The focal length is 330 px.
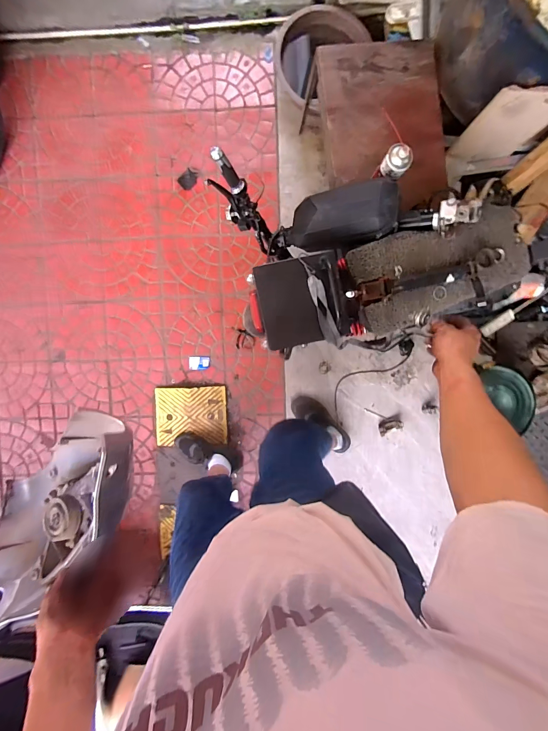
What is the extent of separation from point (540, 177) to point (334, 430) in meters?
1.137

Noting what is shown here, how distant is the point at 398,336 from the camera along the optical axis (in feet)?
4.442

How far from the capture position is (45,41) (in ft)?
4.242

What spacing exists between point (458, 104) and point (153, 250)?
1199 millimetres

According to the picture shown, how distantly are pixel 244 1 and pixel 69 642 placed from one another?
6.335 ft

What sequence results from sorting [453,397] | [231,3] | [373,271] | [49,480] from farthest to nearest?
[231,3]
[373,271]
[49,480]
[453,397]

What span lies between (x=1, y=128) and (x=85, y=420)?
1.511 m

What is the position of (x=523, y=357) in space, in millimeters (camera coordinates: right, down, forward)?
(1057, -33, 1381)

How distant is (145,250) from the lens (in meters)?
1.343

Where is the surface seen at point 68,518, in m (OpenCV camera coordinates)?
(-0.359, 0.267, 0.570)

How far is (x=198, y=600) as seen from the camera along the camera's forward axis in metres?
0.347

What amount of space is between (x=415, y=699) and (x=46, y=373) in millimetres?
1604

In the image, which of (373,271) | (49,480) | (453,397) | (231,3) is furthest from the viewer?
(231,3)

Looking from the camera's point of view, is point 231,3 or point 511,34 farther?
point 231,3

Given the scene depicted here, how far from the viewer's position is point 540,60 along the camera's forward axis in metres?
0.866

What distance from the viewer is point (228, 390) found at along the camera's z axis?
1364 millimetres

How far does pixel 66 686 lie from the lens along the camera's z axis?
419 mm

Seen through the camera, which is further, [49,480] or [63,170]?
[63,170]

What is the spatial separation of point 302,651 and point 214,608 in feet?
0.437

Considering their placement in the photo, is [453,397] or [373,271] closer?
[453,397]

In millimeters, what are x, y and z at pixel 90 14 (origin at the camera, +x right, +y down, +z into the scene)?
(-714, -1363, 1269)

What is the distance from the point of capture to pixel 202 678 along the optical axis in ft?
0.903

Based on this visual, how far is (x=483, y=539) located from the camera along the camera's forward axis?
0.298m
